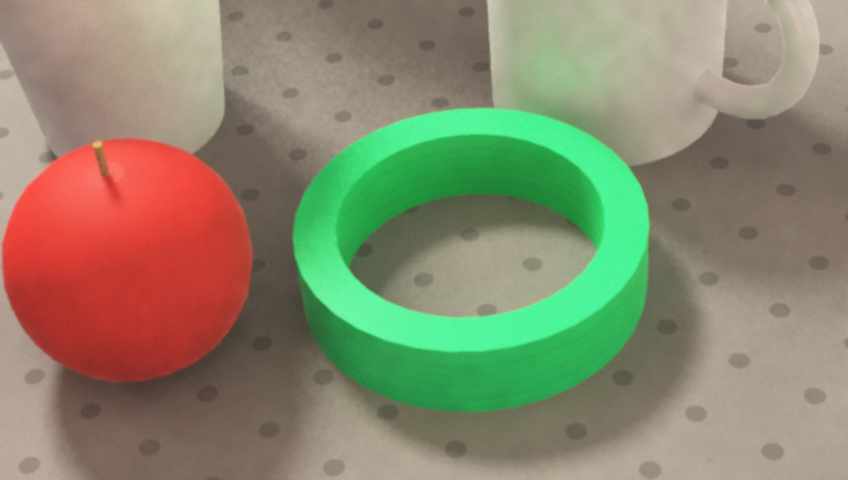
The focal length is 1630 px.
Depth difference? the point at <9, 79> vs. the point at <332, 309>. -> approx. 12.6 centimetres
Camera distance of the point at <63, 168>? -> approx. 43.2 centimetres
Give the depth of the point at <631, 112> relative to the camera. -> approx. 49.3 centimetres
